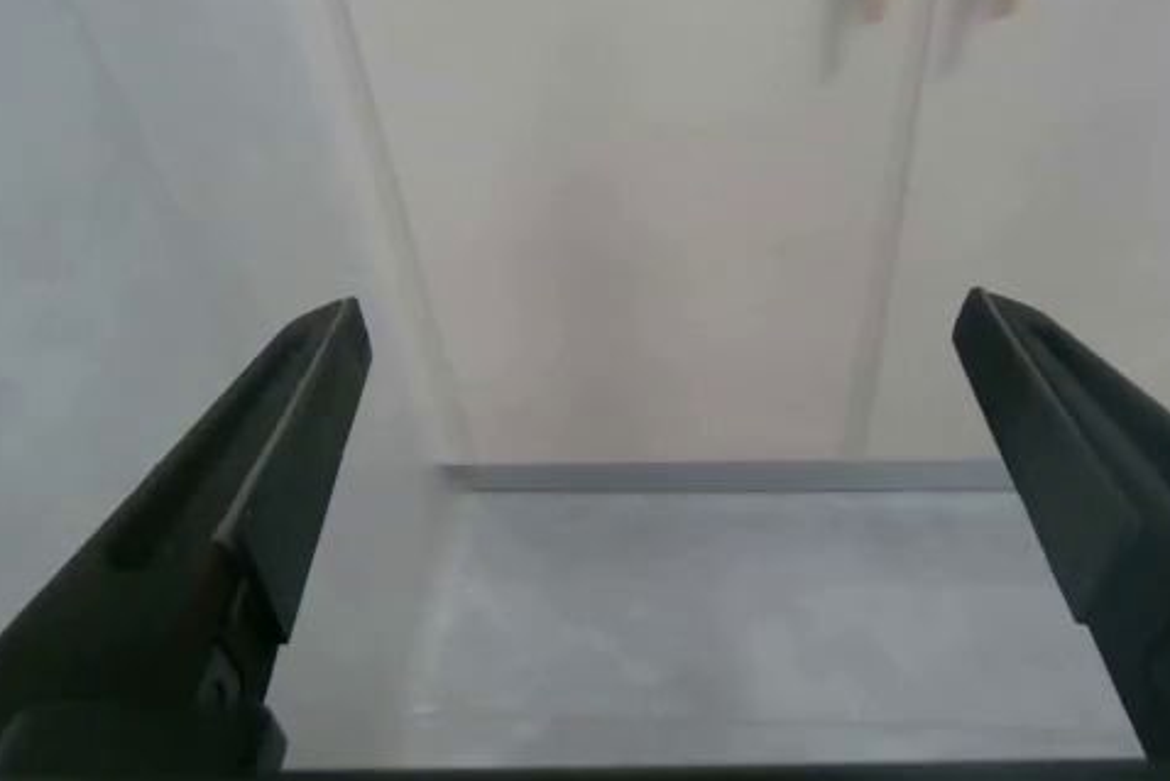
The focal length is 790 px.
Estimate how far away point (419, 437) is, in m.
0.800
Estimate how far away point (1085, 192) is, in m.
0.614
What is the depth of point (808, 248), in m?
0.660
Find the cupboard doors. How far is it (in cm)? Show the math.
Pixel: (635, 177)
Endpoints: (397, 184), (899, 184)
Apparent size = 899 - 397 = 502 px
Actual size ≈ 40.0 cm
Depth = focal length * actual size / apparent size = 790 * 40.0 / 502 = 62.9 cm
